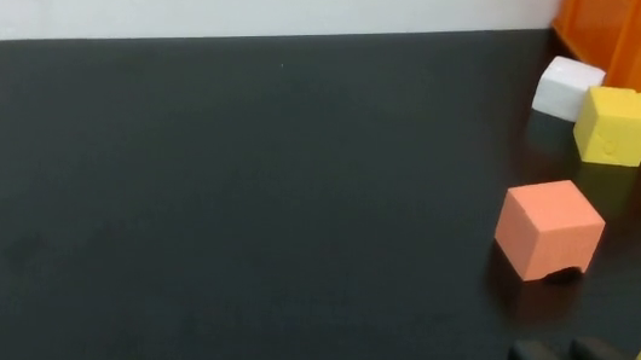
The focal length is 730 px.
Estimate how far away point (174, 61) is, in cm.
56.6
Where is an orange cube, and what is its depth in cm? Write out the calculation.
Location: (550, 228)
Edge pixels: (496, 238), (603, 220)
Size in the image = √((603 - 496)² + (238 - 220)²) = 109 px
Physical size ≈ 5.7 cm
Distance = focal length × physical size / size in the image = 730 × 5.7 / 109 = 38.2 cm
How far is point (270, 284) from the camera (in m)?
0.385
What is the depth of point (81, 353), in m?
0.349
